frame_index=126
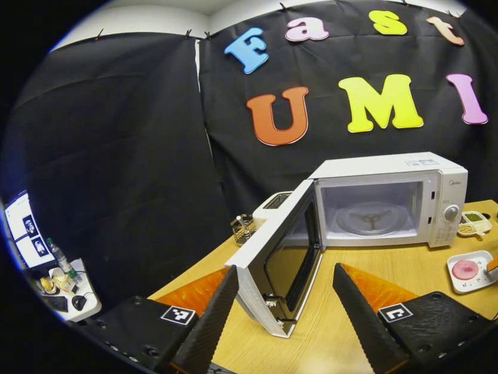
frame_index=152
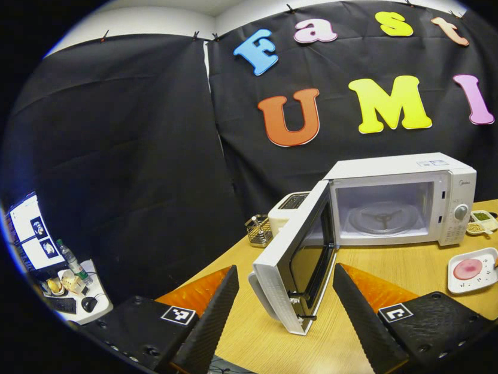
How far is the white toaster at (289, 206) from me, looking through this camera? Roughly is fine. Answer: 0.57m
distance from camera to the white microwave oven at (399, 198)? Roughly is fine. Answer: 0.52m
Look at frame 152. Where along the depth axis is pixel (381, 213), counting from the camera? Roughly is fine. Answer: 0.52m
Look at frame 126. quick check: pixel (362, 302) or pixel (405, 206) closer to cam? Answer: Pixel (362, 302)
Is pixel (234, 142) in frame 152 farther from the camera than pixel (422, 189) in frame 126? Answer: Yep
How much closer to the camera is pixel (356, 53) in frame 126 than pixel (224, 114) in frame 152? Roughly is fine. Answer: 0.36m
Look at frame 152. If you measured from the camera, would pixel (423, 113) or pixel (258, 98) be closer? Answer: Pixel (423, 113)
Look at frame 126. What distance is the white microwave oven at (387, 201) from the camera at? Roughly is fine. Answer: 0.53m
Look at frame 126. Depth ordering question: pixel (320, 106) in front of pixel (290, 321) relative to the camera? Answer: Nope
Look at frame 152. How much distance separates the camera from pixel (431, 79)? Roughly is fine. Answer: 0.41m
